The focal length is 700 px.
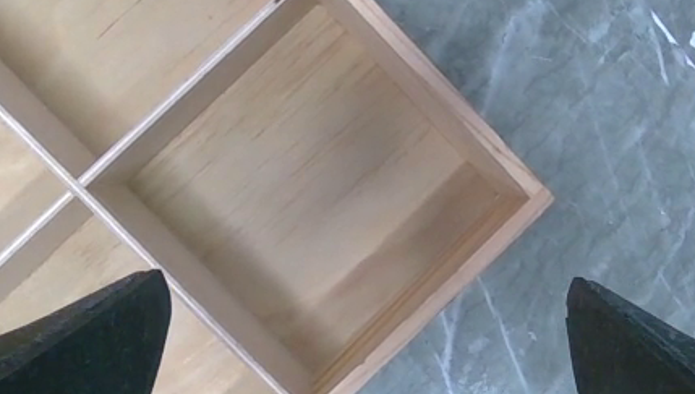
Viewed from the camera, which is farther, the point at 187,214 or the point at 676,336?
the point at 187,214

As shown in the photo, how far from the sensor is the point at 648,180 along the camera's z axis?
28.7 centimetres

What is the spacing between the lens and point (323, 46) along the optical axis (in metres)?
0.28

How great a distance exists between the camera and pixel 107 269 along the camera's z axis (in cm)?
28.3

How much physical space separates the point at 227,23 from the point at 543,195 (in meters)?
0.14

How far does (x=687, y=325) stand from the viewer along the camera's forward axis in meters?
0.29

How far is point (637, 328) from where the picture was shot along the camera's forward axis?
10.7 cm

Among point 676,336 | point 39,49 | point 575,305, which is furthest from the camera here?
point 39,49

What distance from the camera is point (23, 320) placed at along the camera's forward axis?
28.3cm

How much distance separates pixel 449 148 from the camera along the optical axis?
11.10 inches

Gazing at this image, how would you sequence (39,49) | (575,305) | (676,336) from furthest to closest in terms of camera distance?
(39,49)
(575,305)
(676,336)

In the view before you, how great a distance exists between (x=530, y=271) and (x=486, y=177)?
47 millimetres

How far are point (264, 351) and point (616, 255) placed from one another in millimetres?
150

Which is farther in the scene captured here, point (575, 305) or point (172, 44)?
point (172, 44)

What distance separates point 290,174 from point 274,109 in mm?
26

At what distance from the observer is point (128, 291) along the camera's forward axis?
0.13 m

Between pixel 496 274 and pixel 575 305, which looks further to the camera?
pixel 496 274

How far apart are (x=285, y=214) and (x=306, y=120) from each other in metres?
0.04

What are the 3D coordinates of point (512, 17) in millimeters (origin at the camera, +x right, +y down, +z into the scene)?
(68, -74, 284)

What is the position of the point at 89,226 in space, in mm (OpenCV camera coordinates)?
(-101, 12, 282)

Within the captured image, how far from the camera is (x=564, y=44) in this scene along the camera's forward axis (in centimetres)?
28.5

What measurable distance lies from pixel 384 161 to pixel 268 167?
1.83 inches

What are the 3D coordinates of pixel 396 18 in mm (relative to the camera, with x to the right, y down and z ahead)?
(20, -72, 284)
